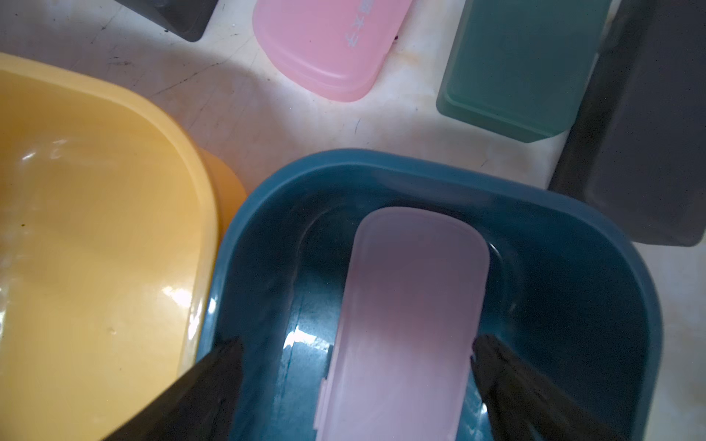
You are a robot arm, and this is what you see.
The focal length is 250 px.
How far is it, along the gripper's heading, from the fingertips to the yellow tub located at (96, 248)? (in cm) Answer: 6.8 cm
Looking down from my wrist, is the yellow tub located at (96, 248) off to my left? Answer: Yes
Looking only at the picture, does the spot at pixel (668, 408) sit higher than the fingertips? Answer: No
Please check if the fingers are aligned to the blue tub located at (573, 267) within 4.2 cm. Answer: No
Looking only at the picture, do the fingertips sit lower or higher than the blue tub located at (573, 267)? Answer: Lower
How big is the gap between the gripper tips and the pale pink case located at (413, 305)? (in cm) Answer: 5.3 cm
